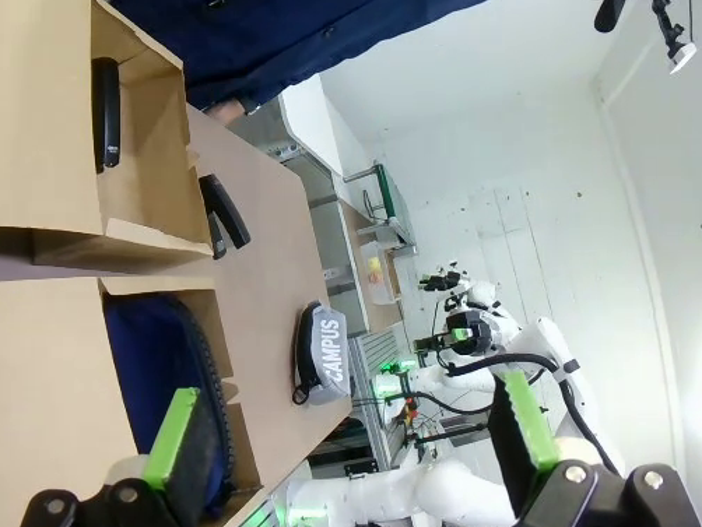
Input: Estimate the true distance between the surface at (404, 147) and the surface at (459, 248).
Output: 0.91 m
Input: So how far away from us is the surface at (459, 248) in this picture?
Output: 3.72 m
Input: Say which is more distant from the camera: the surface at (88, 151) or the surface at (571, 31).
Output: The surface at (571, 31)
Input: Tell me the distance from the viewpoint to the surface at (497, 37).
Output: 3.00 m
